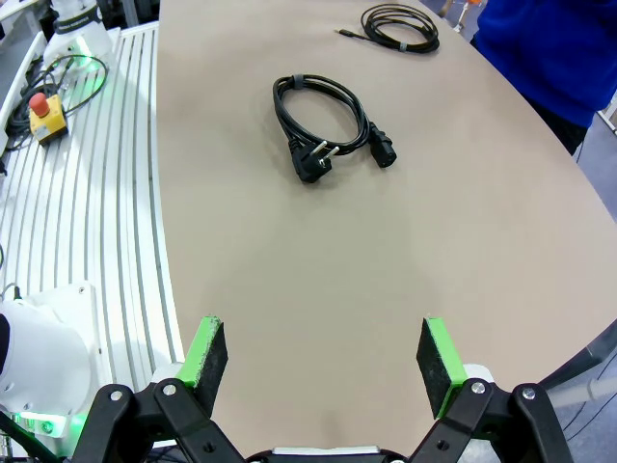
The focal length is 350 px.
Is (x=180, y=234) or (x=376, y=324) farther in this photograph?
(x=180, y=234)

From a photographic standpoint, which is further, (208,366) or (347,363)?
(347,363)

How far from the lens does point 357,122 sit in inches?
15.81

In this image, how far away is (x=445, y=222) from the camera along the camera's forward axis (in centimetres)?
35.6

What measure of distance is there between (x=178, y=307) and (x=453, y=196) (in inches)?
12.28

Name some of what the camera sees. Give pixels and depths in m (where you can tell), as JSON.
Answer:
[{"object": "red stop button", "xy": [39, 103], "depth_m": 0.498}, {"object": "plug cable", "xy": [323, 121]}]

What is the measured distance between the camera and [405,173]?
0.384 meters

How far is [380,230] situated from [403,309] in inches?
3.30

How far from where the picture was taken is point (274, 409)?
25.6 cm

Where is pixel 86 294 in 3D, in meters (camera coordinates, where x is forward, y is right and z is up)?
(0.417, -0.314, -0.076)

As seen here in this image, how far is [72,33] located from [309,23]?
605mm

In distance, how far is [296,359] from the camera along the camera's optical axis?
0.278 meters

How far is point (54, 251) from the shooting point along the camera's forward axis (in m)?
0.460

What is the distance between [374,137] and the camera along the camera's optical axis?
1.248ft

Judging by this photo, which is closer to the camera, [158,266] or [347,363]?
[347,363]

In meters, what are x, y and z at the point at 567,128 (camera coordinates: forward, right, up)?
(0.606, 0.583, 0.254)

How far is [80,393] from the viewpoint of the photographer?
34.4 cm

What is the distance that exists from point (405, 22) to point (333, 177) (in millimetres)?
443
